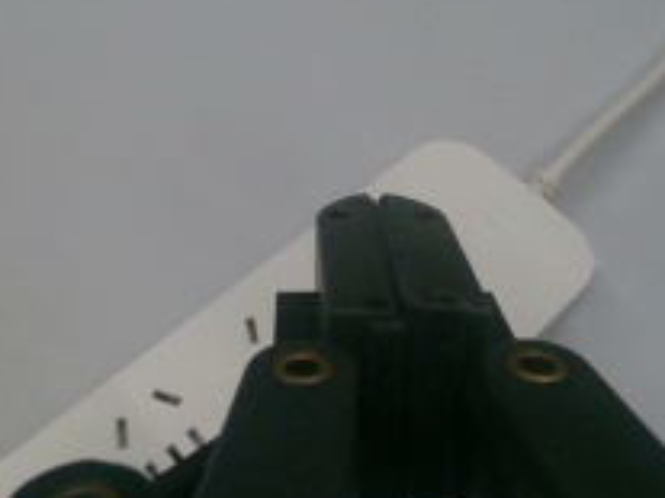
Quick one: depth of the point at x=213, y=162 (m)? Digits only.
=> 0.256
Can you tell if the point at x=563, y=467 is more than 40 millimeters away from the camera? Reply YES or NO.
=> YES.
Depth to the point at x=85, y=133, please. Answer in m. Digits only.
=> 0.259
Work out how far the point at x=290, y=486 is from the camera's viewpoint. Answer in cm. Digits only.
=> 5.7
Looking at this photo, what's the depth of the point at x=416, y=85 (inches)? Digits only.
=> 11.0
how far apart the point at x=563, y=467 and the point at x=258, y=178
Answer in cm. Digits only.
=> 20.4
